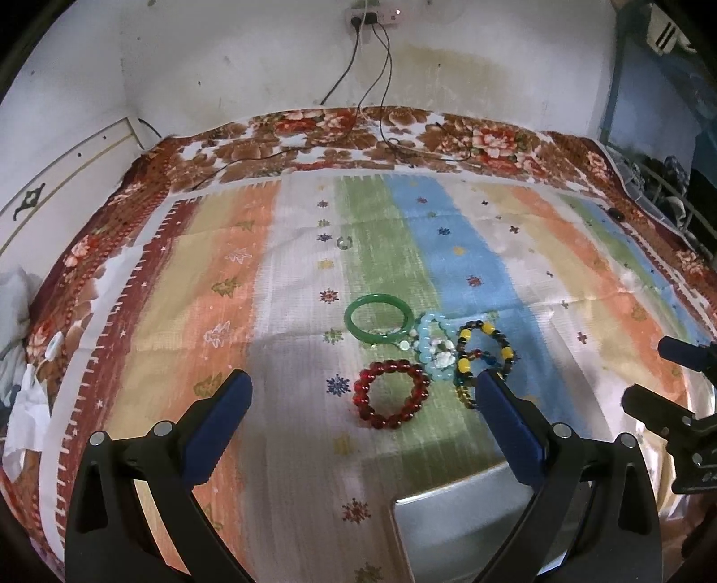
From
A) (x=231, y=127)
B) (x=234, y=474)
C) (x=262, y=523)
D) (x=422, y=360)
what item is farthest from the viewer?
(x=231, y=127)

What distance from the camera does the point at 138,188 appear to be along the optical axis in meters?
0.56

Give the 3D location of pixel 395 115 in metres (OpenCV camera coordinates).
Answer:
(0.110, -0.616, 0.793)

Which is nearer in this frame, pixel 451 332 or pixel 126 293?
pixel 451 332

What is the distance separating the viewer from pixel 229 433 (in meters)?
0.08

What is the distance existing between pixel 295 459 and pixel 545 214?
66.3cm

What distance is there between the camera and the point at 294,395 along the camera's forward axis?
9.41 inches

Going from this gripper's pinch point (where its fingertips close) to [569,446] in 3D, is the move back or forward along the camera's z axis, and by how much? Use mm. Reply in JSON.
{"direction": "back", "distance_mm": 77}

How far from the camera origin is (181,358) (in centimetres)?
25.5

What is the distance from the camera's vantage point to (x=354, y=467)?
0.20 meters

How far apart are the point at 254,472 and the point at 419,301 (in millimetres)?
256

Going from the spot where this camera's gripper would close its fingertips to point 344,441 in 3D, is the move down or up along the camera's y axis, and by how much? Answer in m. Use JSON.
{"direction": "down", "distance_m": 0.089}

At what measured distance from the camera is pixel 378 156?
0.67 meters

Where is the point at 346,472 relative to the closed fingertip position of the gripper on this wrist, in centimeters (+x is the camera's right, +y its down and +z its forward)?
(-1.3, 11.0, 6.2)

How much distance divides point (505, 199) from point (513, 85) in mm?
711

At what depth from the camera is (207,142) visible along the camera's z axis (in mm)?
691

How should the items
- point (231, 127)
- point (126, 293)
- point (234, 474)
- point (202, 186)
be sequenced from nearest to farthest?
point (234, 474) < point (126, 293) < point (202, 186) < point (231, 127)

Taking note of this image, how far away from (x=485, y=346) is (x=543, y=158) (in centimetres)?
91.6

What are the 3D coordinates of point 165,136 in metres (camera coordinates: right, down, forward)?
(-0.803, -0.650, 0.759)

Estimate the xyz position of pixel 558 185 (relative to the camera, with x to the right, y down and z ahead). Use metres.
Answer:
(0.638, -0.362, 0.682)

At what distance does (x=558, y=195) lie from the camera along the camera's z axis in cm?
61.9

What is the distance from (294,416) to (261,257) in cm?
23.5

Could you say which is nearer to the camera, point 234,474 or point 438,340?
point 234,474

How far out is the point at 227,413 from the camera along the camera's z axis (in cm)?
8.6

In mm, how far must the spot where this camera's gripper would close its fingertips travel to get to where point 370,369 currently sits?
138

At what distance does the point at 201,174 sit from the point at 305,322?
1.955ft

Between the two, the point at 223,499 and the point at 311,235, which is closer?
the point at 223,499
